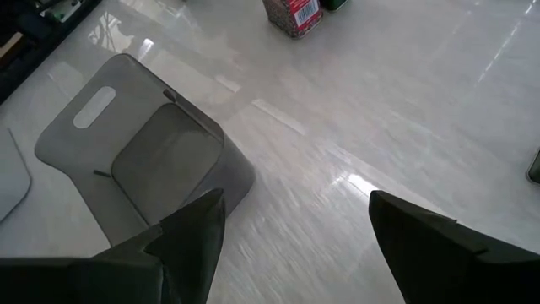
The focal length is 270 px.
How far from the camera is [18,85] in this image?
52.5 centimetres

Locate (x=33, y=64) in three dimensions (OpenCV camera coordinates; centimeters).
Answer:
(-45.4, -17.1, 52.1)

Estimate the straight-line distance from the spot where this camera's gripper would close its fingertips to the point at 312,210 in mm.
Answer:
142

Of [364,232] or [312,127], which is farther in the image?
[312,127]

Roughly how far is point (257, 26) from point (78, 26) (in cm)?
42.2

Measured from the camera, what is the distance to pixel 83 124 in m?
0.304

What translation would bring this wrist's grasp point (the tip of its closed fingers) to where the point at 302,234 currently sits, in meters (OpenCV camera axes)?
(0.017, 0.052, 0.130)

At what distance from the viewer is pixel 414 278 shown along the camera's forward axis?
0.078 meters

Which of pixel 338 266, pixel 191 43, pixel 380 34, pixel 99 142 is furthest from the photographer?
pixel 191 43

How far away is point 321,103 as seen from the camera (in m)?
0.285

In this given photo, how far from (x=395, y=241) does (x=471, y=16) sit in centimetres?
28.8

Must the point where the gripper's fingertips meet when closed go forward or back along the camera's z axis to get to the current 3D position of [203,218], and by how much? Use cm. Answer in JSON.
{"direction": "back", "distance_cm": 2.8}

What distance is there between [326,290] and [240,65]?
0.886 ft

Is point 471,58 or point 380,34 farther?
point 380,34

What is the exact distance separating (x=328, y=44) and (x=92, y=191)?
30.3 cm

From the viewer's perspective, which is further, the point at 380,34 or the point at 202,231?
the point at 380,34

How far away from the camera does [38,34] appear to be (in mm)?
495

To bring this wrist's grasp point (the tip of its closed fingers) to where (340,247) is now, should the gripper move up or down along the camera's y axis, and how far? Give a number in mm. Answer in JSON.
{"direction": "down", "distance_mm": 58}

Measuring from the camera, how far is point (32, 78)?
0.522 m

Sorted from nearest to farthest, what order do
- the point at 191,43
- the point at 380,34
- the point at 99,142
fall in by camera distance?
the point at 380,34
the point at 99,142
the point at 191,43

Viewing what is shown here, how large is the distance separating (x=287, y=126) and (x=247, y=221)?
0.105 meters

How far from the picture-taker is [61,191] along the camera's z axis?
36.8cm

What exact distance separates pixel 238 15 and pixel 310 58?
14.7cm

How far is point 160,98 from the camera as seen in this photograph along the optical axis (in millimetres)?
343

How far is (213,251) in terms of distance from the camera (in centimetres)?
9.1

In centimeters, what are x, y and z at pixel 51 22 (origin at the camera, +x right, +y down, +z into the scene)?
(-41.9, -25.1, 51.9)

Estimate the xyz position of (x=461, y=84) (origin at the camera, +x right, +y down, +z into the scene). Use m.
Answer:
(0.171, -0.063, 0.244)
